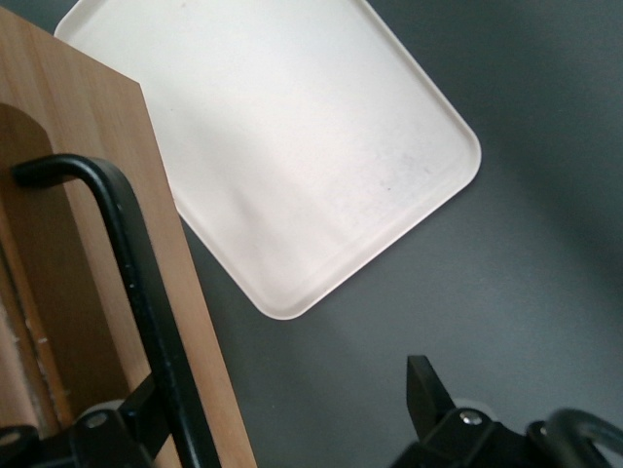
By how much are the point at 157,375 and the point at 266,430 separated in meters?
0.343

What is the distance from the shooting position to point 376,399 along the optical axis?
0.392 meters

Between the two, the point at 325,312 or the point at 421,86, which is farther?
the point at 325,312

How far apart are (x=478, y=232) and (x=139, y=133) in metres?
0.299

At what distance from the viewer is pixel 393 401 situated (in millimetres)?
390

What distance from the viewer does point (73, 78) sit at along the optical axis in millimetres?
167

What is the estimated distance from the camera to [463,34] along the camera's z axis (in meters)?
0.335

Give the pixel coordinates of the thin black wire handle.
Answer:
(135,283)

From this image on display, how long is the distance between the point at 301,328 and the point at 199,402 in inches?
10.71

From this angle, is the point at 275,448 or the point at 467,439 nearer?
the point at 467,439

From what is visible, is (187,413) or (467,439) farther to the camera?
(187,413)

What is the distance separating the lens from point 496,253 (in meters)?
0.358

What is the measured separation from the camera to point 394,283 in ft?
1.226

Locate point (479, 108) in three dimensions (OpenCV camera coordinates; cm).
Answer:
(15.0, -11.5, 34.2)

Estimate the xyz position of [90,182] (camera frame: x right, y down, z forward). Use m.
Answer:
(-0.072, -0.016, 0.119)

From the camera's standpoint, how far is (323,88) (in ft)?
1.171

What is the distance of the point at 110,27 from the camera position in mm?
373

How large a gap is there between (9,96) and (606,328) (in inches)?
18.37
